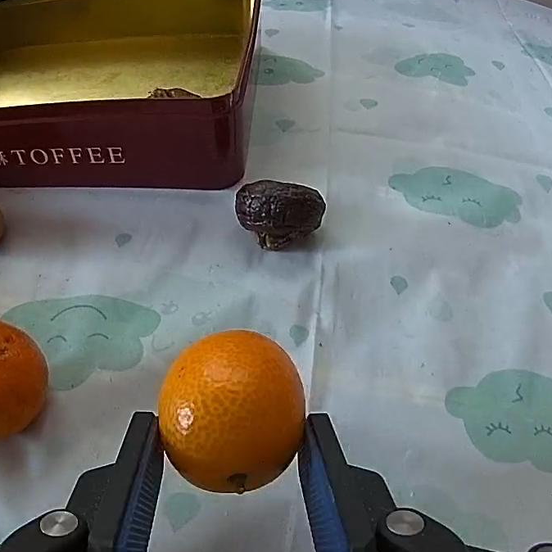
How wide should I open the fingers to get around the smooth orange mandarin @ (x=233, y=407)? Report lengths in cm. 3.3 centimeters.
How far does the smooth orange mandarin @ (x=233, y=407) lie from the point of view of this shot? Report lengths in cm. 10.4 centimeters.
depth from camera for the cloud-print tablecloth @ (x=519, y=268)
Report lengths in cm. 20.9 centimeters.
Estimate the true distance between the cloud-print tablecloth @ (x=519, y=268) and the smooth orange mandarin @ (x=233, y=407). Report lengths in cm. 17.5 centimeters.
